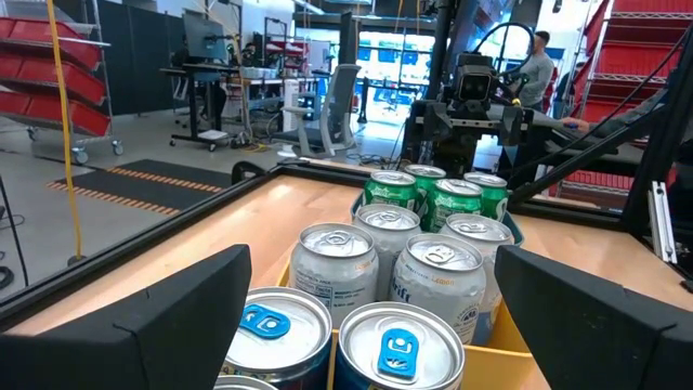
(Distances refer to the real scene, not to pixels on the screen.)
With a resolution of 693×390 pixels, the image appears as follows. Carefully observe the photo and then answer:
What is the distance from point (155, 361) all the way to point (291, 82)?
4.36 metres

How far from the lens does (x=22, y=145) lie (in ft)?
12.86

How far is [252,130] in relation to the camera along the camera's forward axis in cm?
452.7

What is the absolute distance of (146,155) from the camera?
3.95 meters

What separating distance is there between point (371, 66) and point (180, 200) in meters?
2.71

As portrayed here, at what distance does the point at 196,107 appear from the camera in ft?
13.47

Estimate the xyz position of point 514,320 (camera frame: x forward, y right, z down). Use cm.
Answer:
(10.0, 4.7, 3.5)

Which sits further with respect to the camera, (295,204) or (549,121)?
(549,121)

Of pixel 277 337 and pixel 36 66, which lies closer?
pixel 277 337

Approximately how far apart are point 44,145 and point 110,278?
16.069 feet

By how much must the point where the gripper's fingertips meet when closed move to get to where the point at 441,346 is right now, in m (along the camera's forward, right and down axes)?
(0.041, 0.030, 0.045)

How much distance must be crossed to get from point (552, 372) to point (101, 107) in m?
4.79

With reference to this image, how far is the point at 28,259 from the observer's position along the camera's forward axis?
197.6cm

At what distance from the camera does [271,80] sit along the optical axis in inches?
167.48

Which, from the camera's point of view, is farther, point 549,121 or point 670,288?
point 549,121

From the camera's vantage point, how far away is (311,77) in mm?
4536

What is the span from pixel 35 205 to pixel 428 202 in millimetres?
3352

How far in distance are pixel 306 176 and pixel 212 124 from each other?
3912mm

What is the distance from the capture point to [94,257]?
15.73 inches

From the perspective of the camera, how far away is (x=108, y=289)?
0.37 meters

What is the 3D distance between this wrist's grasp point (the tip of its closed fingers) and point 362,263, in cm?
13.6

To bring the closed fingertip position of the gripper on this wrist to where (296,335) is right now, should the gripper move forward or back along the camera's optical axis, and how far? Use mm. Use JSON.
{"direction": "forward", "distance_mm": 33}

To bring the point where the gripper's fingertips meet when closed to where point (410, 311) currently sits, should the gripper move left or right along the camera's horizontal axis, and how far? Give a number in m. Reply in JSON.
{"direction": "right", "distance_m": 0.019}

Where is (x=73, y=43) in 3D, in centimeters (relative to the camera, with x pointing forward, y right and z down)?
(329.0, -261.9, -146.3)

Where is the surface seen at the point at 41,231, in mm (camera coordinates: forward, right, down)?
(2286, -2027, 217)

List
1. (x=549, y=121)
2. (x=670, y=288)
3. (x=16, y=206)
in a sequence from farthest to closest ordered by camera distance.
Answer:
(x=16, y=206), (x=549, y=121), (x=670, y=288)

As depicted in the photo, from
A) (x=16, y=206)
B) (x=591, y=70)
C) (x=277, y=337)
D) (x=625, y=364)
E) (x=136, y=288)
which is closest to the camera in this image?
(x=625, y=364)
